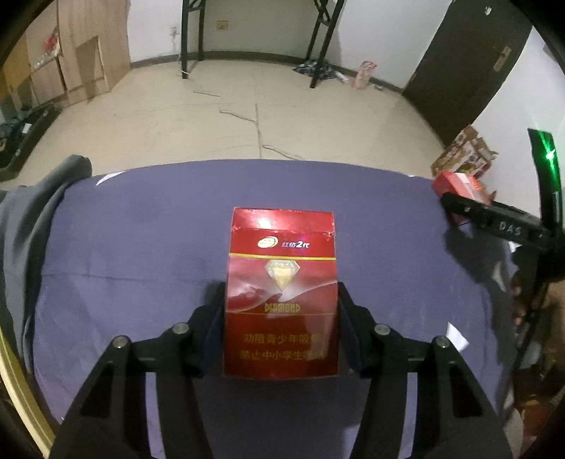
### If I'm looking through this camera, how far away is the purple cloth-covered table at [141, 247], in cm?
12.3 cm

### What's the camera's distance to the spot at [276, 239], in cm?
10.6 cm

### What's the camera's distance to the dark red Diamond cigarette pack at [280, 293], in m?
0.098 m

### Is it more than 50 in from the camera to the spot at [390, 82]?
yes

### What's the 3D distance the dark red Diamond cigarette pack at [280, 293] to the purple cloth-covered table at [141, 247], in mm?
99 mm

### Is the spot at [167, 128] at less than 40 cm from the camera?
no

